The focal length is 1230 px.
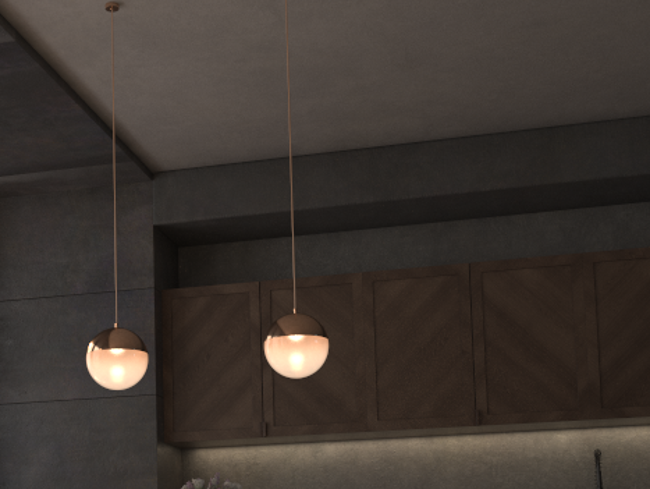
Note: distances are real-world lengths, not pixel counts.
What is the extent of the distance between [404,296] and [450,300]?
0.80 feet

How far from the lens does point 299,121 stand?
6.38 m

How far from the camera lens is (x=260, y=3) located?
513cm

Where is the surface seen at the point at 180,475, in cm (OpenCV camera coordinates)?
(-82, 131, 694)

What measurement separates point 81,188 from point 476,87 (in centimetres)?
231

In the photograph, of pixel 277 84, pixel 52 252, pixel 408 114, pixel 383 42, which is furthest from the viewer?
pixel 52 252

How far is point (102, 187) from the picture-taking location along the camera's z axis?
700cm

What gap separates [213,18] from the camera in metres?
5.23

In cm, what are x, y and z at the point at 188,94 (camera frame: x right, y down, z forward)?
(-65, -70, 595)

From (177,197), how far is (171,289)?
0.51m

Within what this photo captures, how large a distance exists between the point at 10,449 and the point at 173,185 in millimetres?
1728

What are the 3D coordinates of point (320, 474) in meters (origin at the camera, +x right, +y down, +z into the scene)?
(-0.01, 1.28, 6.85)

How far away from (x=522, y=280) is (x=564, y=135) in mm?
752

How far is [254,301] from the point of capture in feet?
22.4

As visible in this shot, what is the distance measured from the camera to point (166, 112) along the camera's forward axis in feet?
20.2

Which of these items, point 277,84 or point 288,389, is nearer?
point 277,84

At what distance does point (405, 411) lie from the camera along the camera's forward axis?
6525mm

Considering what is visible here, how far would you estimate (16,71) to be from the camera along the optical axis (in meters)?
5.47

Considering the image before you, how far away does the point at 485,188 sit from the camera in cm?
662

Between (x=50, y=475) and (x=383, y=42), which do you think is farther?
(x=50, y=475)

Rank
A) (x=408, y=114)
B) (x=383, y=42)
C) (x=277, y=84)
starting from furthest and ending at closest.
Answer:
(x=408, y=114) > (x=277, y=84) > (x=383, y=42)

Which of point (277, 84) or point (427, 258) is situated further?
point (427, 258)

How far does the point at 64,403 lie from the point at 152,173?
4.50 ft
